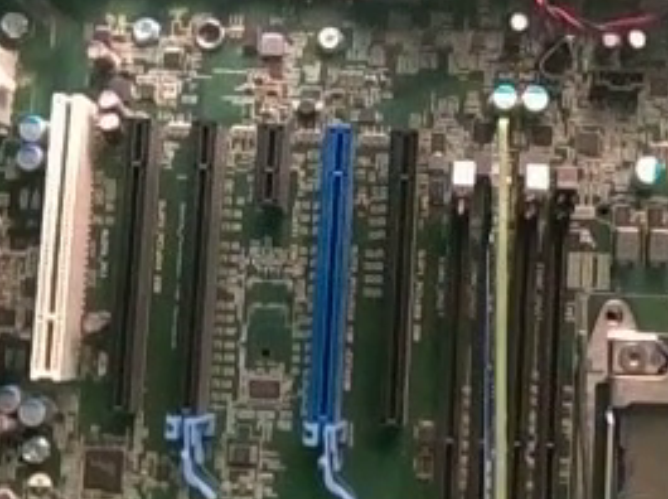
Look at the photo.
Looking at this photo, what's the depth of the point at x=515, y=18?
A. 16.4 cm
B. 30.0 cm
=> B
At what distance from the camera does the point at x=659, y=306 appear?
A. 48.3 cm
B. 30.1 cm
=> B
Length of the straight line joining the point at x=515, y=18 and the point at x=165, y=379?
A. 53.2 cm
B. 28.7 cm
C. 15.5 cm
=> C
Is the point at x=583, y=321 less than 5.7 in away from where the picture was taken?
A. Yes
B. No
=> B
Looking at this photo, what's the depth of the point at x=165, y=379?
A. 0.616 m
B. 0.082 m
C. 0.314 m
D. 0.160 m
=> C
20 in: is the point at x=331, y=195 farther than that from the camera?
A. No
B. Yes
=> A
